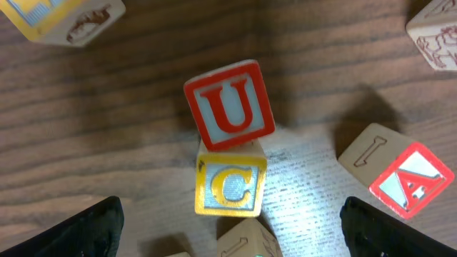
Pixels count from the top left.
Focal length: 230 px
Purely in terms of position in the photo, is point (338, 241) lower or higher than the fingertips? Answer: Lower.
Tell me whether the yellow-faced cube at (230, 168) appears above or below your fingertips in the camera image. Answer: Above.
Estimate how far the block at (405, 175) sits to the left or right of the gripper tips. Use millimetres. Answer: 79 mm right.
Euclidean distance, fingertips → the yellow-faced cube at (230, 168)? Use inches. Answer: 0.7 in.
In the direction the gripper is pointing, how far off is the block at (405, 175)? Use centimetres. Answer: 1.3 cm.
